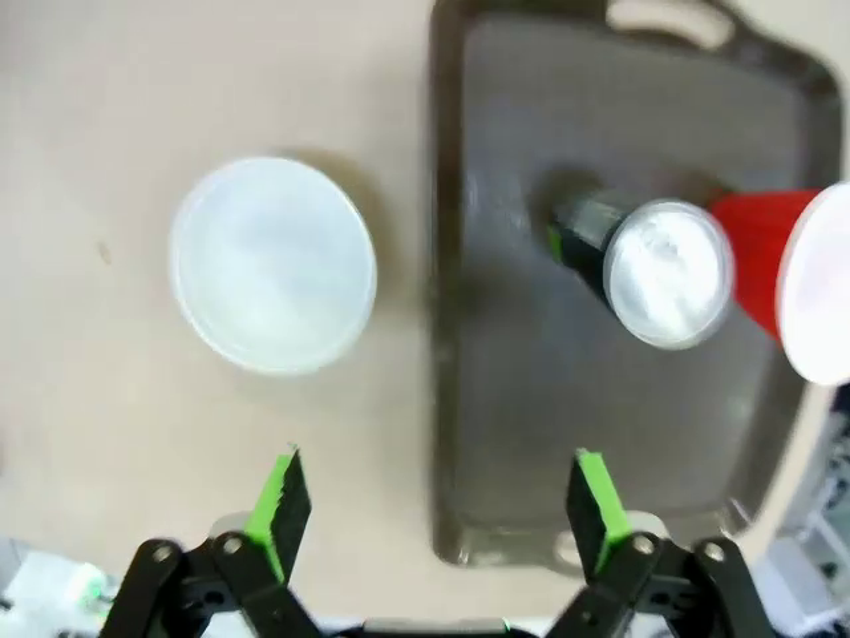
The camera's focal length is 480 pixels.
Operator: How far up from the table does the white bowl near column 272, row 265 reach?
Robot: 4 cm
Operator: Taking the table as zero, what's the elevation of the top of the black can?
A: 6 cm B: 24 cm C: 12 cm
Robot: C
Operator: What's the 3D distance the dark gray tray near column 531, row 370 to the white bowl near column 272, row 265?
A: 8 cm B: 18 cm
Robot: B
